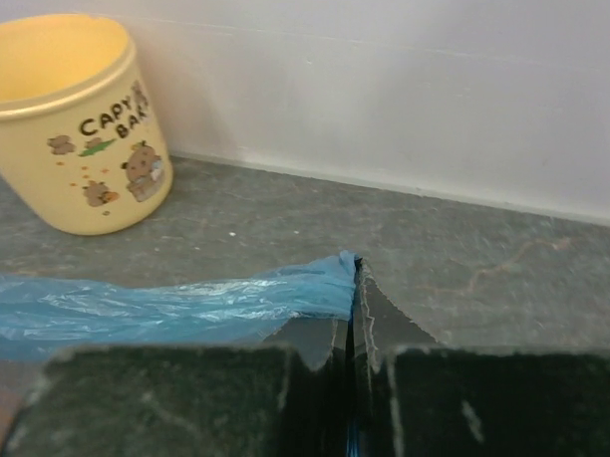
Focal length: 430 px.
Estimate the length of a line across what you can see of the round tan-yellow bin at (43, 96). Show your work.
Real size ≈ 30.7 cm
Edge pixels: (18, 21), (85, 234)
Size in pixels = √((85 − 18)² + (234 − 21)²) = 223 px
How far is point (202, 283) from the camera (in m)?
0.597
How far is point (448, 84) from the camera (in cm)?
60.1
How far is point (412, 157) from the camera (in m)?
0.704
